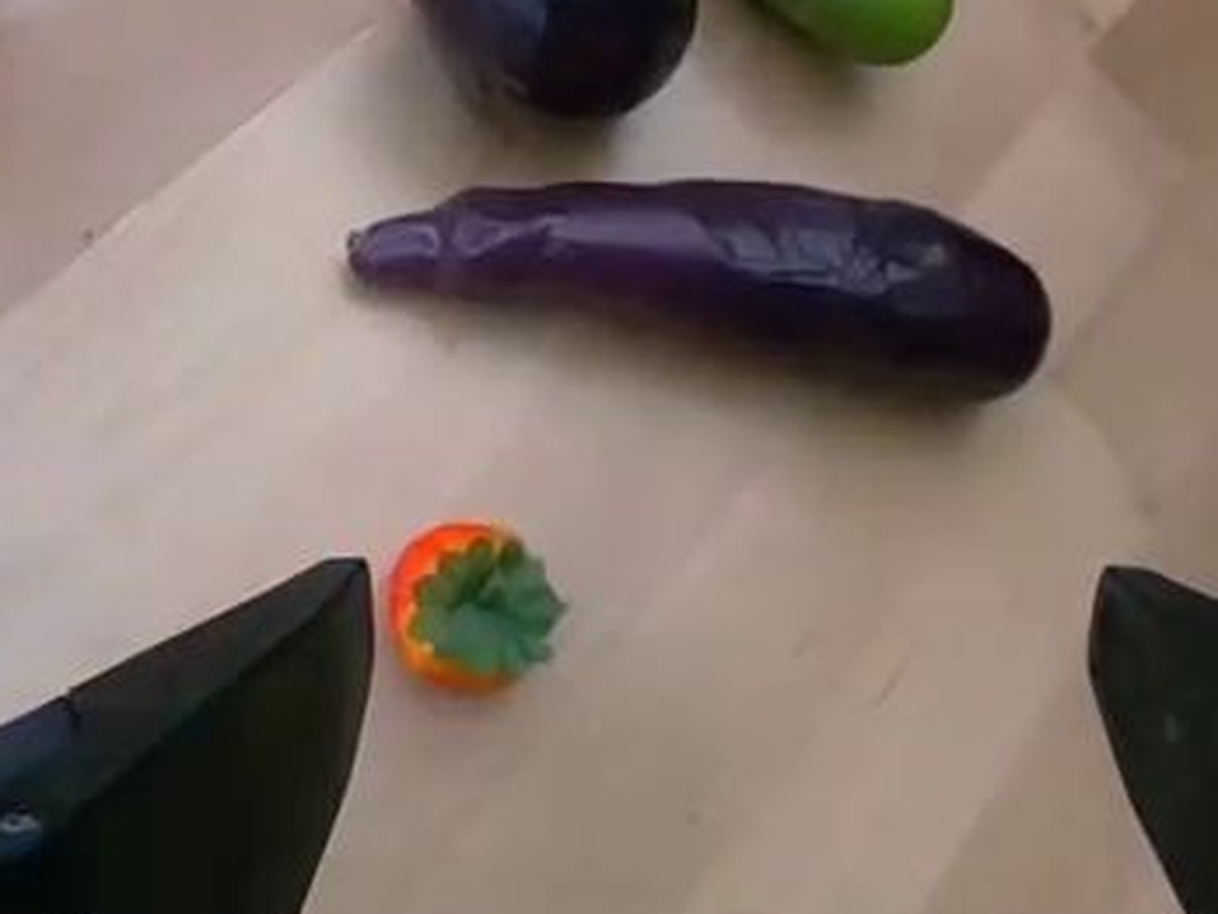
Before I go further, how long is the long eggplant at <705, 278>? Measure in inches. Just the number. 5.8
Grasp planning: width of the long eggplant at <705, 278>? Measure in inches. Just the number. 1.4
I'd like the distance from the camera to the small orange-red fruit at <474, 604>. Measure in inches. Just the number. 8.6
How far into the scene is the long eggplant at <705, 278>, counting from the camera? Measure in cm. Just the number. 24.9
